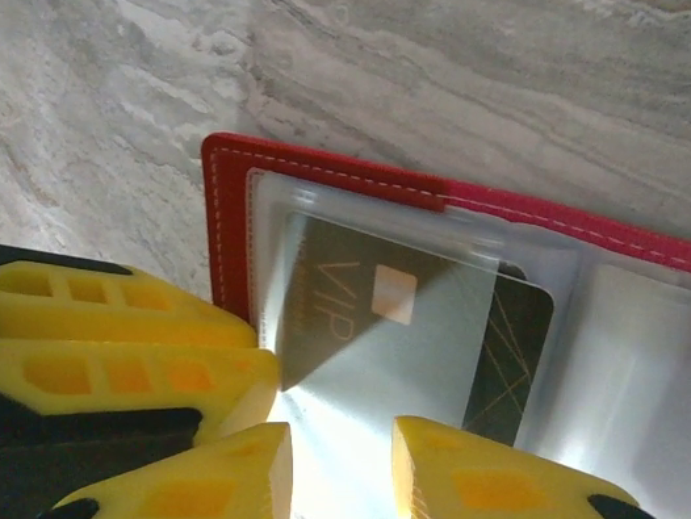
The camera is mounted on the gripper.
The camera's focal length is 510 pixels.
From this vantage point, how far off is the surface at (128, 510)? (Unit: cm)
about 6.3 cm

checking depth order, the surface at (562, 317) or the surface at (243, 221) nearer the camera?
the surface at (562, 317)

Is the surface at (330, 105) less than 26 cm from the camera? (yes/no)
yes

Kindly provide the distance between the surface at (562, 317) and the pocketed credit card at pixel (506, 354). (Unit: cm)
about 1.2 cm

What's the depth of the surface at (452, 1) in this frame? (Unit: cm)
about 8.7 cm

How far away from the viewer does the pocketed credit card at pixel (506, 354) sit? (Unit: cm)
about 9.6 cm

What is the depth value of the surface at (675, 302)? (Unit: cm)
about 8.4 cm

